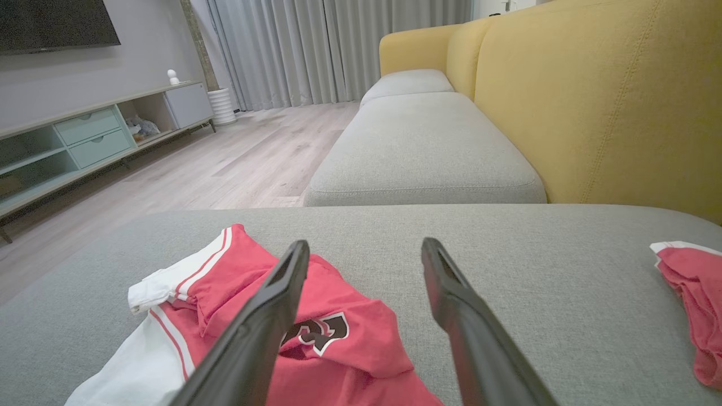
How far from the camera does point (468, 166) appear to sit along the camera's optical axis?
0.640 meters

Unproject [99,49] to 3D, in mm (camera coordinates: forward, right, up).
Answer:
(2071, -2065, 1394)

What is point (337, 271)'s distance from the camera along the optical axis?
0.323 metres

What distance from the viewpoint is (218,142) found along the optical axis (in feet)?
8.231

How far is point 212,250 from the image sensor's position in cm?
37.9

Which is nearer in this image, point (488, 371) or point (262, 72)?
point (488, 371)

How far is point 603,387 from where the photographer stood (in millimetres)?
206

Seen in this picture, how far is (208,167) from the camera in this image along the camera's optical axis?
1.984 m

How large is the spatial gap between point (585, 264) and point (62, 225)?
2243 millimetres

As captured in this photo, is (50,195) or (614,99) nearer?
(614,99)

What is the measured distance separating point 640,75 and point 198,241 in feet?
2.446

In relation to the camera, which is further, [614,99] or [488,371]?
[614,99]

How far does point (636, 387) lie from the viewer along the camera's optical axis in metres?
0.202

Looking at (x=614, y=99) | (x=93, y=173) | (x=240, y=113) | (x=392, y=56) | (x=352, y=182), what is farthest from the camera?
(x=240, y=113)

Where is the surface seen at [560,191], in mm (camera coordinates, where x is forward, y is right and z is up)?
(587, 424, 75)

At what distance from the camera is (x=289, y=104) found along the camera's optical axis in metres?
3.727

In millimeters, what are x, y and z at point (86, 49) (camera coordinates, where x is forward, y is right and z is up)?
(1981, -2088, 1347)

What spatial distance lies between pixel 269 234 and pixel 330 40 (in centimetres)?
358.2

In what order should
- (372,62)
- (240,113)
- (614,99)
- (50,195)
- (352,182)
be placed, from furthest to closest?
(240,113)
(372,62)
(50,195)
(352,182)
(614,99)

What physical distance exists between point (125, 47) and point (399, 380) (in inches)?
131.91

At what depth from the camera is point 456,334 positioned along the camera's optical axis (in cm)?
7.8

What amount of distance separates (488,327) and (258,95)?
4.286m

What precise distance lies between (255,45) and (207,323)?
4.074 meters
